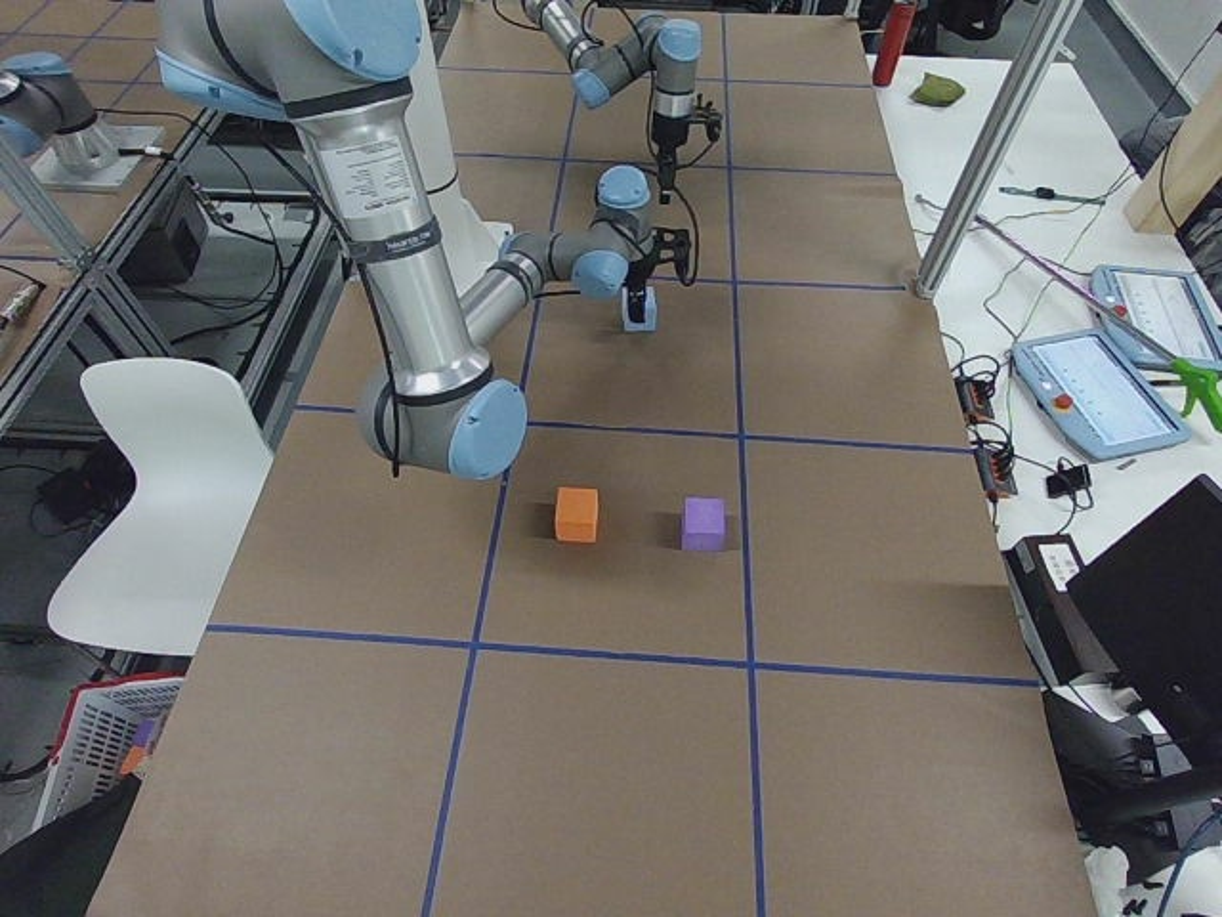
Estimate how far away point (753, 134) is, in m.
1.77
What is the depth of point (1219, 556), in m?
0.77
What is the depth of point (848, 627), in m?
1.03
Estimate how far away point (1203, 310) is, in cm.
153.1
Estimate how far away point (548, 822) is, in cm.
88.9
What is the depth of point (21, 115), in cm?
148.1
